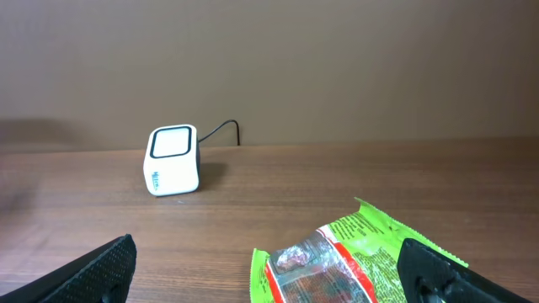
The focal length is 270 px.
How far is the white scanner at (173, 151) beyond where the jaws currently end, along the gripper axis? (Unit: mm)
Estimated 360 millimeters.

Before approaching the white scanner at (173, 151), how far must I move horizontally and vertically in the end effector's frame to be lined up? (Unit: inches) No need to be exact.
Go 7 inches left and 5 inches down.

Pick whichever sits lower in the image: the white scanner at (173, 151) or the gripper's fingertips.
In the image, the gripper's fingertips appear lower than the white scanner at (173, 151).

